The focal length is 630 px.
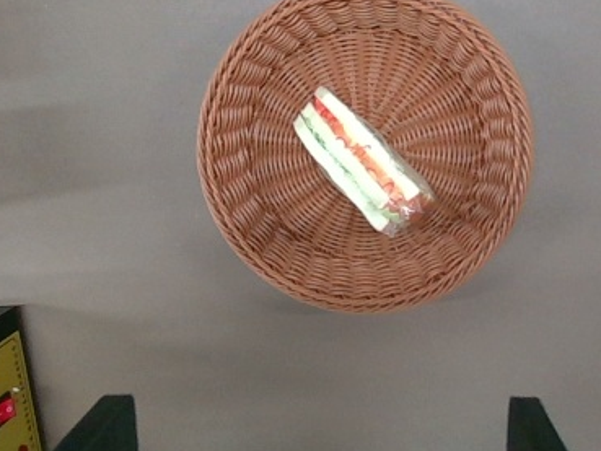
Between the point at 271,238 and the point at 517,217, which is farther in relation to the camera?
the point at 271,238

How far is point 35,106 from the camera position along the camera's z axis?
0.630 m

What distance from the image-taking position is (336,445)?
0.671m

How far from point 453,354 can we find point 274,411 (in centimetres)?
19.5

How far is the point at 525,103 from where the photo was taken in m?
0.516

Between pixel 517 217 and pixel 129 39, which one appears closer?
pixel 517 217

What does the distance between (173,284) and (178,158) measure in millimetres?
127

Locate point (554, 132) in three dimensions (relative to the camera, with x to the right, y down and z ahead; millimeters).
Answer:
(241, -88, 573)

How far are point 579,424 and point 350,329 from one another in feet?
0.847

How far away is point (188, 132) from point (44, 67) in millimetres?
146

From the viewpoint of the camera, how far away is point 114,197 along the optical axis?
64.0 centimetres

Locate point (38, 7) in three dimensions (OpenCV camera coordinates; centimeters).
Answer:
(-24.1, -20.3, 60.8)

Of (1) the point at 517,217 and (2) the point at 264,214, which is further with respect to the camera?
(2) the point at 264,214

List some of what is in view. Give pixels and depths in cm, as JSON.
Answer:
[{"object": "basket", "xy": [240, 196], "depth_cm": 59.3}, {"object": "sandwich", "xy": [360, 162], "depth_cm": 50.4}]

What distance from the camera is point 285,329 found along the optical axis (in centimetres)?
64.9

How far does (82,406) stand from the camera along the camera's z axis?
696mm

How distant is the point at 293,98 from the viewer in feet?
1.921

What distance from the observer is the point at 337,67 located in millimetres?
572
